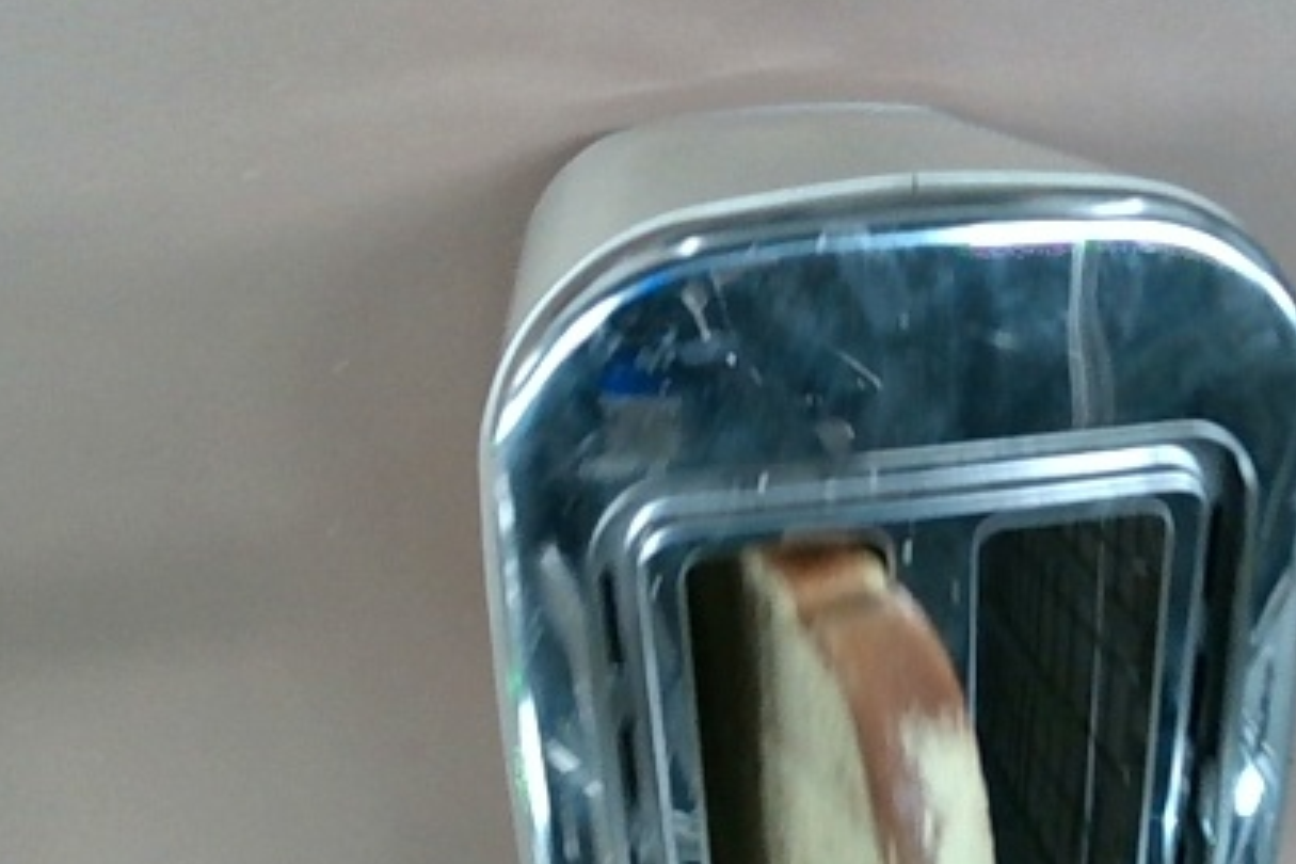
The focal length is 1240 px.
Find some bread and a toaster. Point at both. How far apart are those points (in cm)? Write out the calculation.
Bread: pixel (872, 811), depth ~ 19.4 cm
Toaster: pixel (958, 347), depth ~ 20.5 cm
Offset in the image plane ~ 7.6 cm
Depth offset = 20.5 - 19.4 = 1.1 cm
Distance = sqrt(offset in the image plane**2 + depth offset**2) = sqrt(7.6**2 + 1.1**2) = 7.7 cm
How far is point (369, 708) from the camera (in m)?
0.409
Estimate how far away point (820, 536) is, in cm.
21.4
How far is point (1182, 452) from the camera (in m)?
0.219
